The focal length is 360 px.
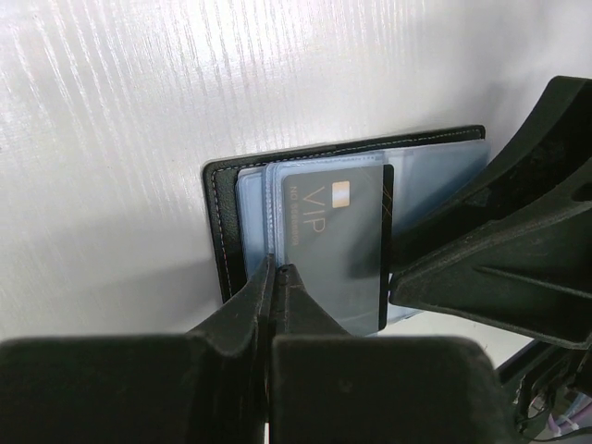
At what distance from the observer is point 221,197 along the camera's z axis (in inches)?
5.39

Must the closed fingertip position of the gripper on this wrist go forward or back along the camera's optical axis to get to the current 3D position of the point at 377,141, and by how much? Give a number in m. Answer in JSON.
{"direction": "forward", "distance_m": 0.020}

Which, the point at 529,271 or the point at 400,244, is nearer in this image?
the point at 529,271

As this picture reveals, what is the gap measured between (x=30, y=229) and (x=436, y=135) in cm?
18.0

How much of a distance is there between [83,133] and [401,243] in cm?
13.7

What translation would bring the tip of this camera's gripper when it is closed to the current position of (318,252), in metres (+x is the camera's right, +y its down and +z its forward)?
(0.015, -0.008, 0.005)

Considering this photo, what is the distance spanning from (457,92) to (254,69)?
114mm

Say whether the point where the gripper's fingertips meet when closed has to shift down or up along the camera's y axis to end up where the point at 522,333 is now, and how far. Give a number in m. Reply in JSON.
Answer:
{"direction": "down", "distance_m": 0.026}

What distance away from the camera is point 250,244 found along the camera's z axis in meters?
0.144

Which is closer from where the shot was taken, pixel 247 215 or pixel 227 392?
pixel 227 392

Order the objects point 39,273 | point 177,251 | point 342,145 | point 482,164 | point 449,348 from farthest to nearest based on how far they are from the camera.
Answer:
point 482,164 → point 342,145 → point 177,251 → point 39,273 → point 449,348

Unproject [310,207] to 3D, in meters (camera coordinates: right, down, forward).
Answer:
(0.005, -0.008, 0.147)

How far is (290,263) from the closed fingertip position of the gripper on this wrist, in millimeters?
5

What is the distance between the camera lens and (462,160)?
183 mm

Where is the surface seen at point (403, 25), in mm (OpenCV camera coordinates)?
(47, -89, 159)

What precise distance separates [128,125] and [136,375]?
0.105m

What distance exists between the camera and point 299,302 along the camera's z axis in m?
0.098

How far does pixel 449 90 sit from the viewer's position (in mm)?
184

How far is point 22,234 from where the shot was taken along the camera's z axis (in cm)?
11.1

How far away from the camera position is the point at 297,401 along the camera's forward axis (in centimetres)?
3.0

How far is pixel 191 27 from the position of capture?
0.117 metres

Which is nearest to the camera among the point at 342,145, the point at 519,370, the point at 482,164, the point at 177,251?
the point at 177,251

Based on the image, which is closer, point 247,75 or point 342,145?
point 247,75

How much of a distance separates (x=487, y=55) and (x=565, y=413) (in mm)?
460

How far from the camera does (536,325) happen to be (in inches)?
5.97

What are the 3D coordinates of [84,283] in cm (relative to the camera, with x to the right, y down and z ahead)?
(-7.4, 2.0, 12.4)
